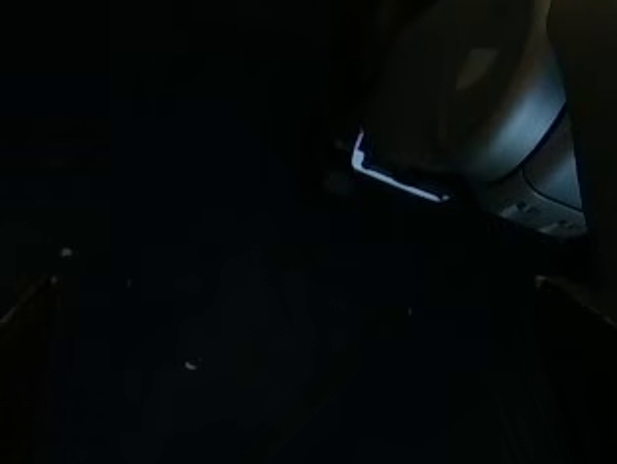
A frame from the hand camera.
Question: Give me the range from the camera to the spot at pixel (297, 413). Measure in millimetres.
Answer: Around 555 millimetres.

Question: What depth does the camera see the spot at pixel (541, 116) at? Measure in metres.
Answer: The camera is 0.243 metres from the spot at pixel (541, 116).

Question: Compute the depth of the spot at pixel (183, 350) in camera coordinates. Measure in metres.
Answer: I'd say 0.521 metres.

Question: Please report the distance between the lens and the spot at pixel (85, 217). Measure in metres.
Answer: Estimated at 0.486 metres.

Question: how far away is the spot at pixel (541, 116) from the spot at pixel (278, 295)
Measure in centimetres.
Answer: Roughly 31.8 centimetres in a straight line.

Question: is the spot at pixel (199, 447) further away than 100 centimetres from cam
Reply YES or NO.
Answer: NO.

